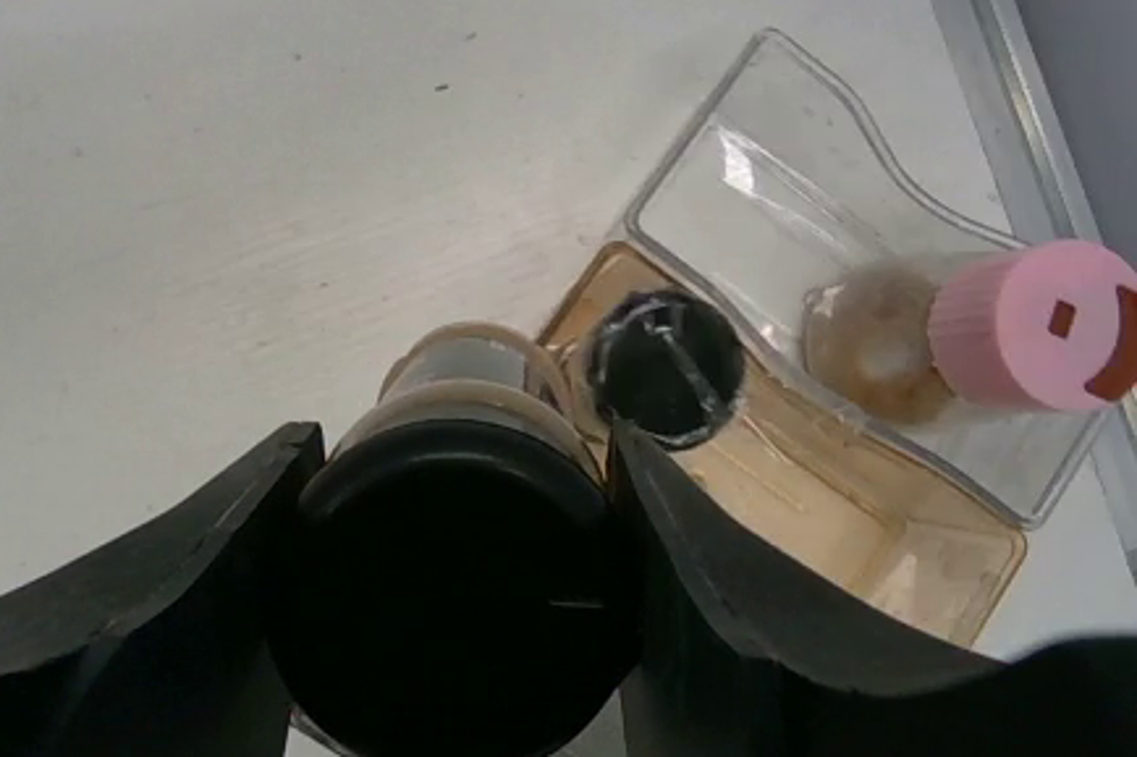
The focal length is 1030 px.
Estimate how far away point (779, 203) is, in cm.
37.7
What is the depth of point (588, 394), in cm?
26.2
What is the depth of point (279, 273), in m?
0.35
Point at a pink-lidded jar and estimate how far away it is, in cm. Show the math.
Location: (1041, 326)
Edge pixels: (969, 257), (988, 413)
Size in the image = √((988 - 969)² + (413 - 257)²) = 157 px
Real size ≈ 4.4 cm
Depth = focal length × real size / size in the image = 1030 × 4.4 / 157 = 28.9 cm
